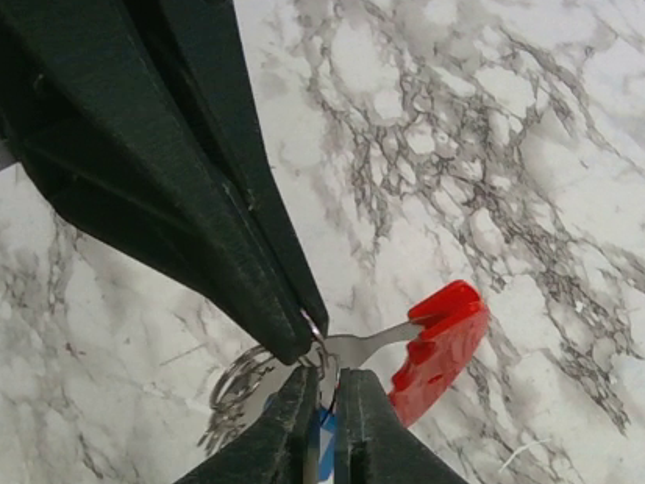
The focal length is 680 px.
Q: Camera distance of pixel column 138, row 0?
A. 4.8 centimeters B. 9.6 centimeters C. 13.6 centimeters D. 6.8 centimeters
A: C
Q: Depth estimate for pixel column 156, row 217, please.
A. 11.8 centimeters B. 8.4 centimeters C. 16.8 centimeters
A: C
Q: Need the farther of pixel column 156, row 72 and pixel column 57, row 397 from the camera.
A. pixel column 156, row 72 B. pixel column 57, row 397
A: B
